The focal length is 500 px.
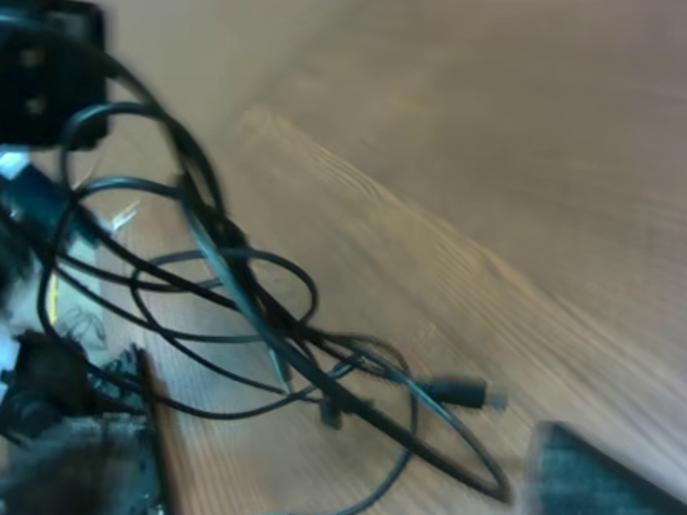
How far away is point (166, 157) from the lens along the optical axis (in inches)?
37.67

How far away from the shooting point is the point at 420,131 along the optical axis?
630mm

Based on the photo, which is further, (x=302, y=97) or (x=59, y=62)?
(x=302, y=97)

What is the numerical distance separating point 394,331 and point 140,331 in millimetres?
399

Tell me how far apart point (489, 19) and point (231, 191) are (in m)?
0.47

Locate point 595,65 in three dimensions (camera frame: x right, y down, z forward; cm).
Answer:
(26.9, -20.5, 53.8)

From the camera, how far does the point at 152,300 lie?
28.29 inches

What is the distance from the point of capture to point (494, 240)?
45.9cm

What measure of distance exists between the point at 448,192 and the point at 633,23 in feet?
0.91

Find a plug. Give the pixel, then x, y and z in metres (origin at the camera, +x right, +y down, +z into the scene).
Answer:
(467, 395), at (0.094, 0.105, 0.378)

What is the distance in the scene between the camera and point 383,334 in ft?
1.50

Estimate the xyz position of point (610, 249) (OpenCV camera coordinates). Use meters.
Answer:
(0.209, -0.006, 0.393)

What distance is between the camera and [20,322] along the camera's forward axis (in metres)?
0.45

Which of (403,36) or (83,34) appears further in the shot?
(403,36)

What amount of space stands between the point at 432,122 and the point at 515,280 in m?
0.28

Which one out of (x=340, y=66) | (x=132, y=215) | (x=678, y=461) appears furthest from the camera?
(x=132, y=215)

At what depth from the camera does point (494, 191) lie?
499 millimetres

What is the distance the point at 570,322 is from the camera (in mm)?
373
